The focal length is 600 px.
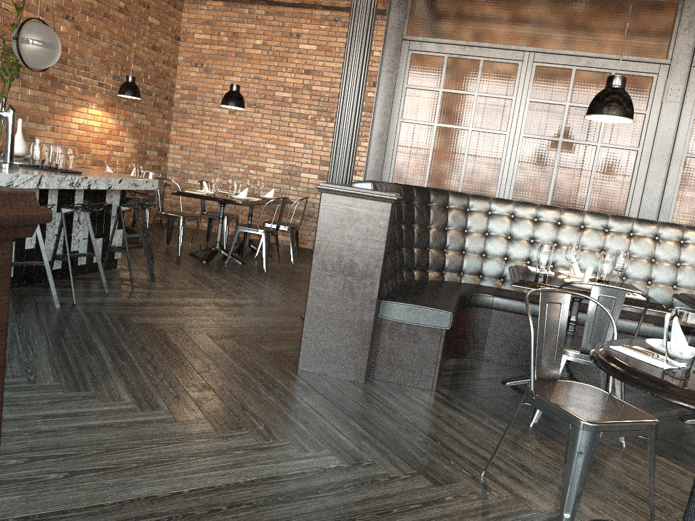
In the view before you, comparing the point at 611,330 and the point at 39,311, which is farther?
the point at 39,311

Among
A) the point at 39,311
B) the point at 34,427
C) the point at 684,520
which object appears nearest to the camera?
the point at 684,520

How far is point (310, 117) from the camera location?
29.7ft

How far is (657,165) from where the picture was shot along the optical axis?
498 centimetres

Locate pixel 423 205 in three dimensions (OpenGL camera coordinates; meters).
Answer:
(0.59, 0.42, -4.68)

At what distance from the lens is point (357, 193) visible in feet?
11.4

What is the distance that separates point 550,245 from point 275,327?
2.08 m

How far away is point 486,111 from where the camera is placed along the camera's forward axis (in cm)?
527

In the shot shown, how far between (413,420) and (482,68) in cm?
335

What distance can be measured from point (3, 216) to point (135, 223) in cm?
851

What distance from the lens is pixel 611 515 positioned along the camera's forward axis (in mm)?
2482

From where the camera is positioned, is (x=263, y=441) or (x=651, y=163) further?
(x=651, y=163)

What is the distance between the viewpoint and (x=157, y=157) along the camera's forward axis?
936 centimetres

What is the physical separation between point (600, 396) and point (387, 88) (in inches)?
144

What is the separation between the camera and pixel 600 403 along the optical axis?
7.99 feet

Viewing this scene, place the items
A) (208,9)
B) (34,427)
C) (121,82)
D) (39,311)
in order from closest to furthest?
(34,427)
(39,311)
(121,82)
(208,9)

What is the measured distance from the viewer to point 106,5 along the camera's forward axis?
7617 mm

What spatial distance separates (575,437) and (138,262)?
5.10m

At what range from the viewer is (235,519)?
2.08m

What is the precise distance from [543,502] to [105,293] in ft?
12.2

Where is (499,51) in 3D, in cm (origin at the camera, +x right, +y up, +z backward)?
(130, 180, -516)

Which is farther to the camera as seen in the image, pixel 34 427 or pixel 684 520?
pixel 34 427

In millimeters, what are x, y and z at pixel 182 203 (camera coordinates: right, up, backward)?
(-2649, 912, -9689)
